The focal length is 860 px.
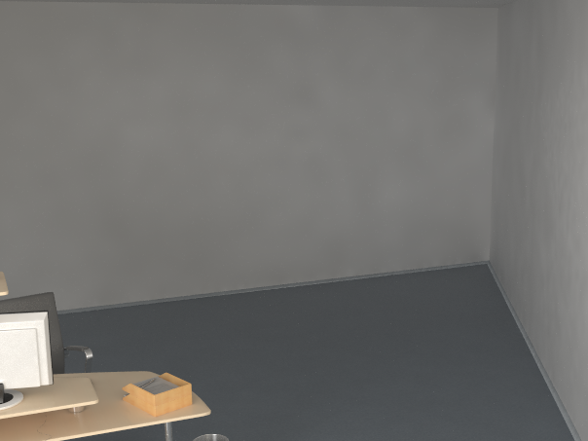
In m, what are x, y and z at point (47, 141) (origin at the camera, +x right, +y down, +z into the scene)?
(-2.34, -0.75, 8.30)

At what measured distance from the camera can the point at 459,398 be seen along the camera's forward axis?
20.8 ft

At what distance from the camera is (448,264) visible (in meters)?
10.2

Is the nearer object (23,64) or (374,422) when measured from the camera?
(374,422)

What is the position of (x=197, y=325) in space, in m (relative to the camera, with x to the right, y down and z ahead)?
(-0.91, 0.99, 8.16)

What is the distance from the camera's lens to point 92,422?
428 cm

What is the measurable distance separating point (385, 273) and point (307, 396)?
3654mm

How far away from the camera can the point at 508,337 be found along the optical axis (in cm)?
767

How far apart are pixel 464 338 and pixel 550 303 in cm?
122

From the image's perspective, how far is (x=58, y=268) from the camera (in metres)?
8.54

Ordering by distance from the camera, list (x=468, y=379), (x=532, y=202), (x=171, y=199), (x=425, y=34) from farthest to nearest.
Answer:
1. (x=425, y=34)
2. (x=171, y=199)
3. (x=532, y=202)
4. (x=468, y=379)

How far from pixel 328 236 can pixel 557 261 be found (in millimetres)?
3543

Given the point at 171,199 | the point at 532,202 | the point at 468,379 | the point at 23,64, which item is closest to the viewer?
the point at 468,379

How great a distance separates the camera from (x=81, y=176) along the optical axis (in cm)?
847

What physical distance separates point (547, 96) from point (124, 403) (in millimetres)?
4185

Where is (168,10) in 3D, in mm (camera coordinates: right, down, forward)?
(-1217, -2048, 8500)

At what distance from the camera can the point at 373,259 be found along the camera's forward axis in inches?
386

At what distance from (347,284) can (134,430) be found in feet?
13.3

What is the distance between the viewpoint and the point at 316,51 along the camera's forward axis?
9122mm

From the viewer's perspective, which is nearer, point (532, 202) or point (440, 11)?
point (532, 202)

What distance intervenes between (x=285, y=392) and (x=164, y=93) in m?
3.53

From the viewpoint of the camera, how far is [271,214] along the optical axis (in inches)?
364

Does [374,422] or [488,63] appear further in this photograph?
[488,63]
